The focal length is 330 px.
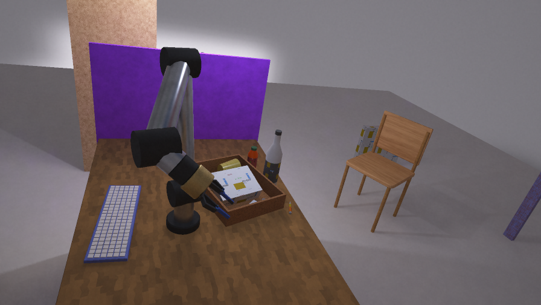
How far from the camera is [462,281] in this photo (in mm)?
2349

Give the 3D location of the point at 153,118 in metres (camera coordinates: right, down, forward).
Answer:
(-0.316, -0.091, 0.895)

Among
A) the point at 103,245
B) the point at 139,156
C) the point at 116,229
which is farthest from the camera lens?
the point at 116,229

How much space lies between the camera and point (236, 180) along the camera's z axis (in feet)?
4.892

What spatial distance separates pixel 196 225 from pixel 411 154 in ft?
6.753

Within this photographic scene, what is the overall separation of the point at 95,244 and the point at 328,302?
2.626ft

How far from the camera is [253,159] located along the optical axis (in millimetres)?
1726

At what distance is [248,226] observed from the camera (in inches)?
53.47

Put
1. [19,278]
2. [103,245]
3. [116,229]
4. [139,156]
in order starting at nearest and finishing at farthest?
[139,156] → [103,245] → [116,229] → [19,278]

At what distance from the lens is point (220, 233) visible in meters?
1.293

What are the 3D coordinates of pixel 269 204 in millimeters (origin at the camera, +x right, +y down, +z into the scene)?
(-4, 223, 1433)

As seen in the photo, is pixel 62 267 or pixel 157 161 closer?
pixel 157 161

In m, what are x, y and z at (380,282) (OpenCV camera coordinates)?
(0.737, 0.867, 2.218)

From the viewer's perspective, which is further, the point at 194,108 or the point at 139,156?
the point at 194,108

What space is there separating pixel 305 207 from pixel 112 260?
1.941 meters

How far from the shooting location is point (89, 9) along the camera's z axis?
2259 millimetres

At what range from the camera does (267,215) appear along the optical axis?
1.438 metres

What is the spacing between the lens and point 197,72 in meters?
1.098

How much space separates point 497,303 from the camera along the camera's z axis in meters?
2.218

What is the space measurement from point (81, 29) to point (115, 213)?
165.8 centimetres

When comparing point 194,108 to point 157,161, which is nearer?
point 157,161

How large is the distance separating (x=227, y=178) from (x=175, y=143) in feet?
2.086

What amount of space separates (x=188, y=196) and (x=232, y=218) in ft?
0.739
